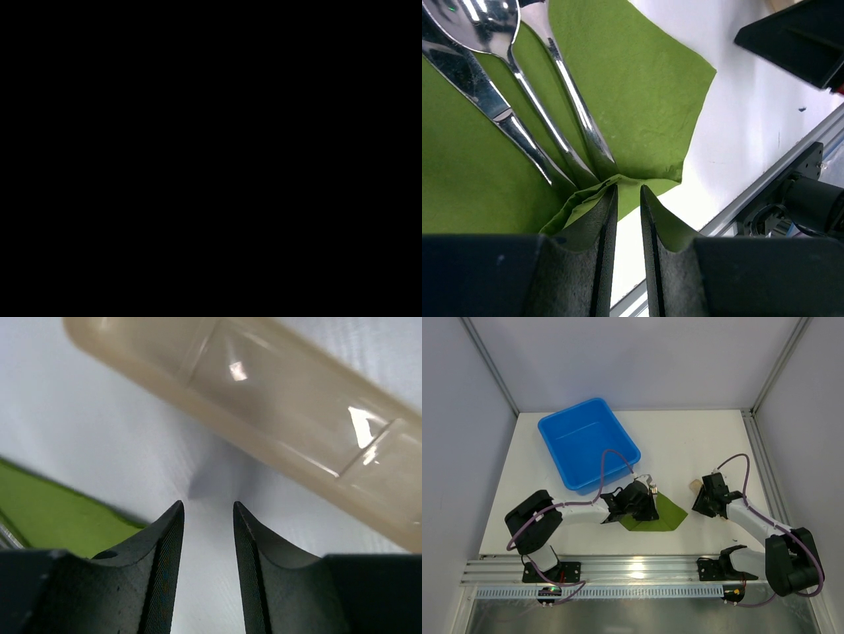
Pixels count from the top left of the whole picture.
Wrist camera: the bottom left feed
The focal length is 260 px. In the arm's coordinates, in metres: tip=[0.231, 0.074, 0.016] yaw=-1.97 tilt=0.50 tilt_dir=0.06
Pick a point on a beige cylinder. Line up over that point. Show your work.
Beige cylinder: pixel (284, 430)
Spot straight below the gripper: (209, 501)
Offset right in the image ≈ 0.038 m
Offset up in the image ≈ 0.045 m
Image right, in the arm's axes = (cos(yaw), sin(yaw)) = (cos(-1.97), sin(-1.97)) = (-0.389, -0.921)
Image up, in the arm's axes = (-sin(yaw), cos(yaw)) = (0.921, -0.389)
Move = offset right × image right + offset up × image up = 0.038 × (-0.389, -0.921) + 0.045 × (0.921, -0.389) = (0.027, -0.053) m
Goal = tip + move = (0.231, 0.074) + (0.027, -0.053) = (0.258, 0.021) m
Length of the move = √(0.027² + (-0.053)²) = 0.059 m
Lined up before the move (within 0.02 m)? 0.059 ≥ 0.02, so no
